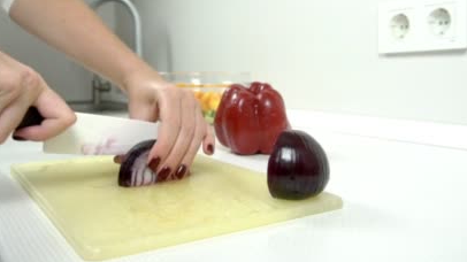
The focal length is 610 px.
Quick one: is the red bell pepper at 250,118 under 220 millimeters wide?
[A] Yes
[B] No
A

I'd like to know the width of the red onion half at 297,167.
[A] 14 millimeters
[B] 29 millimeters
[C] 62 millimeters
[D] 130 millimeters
C

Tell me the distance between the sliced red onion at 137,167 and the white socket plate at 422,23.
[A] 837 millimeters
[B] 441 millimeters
B

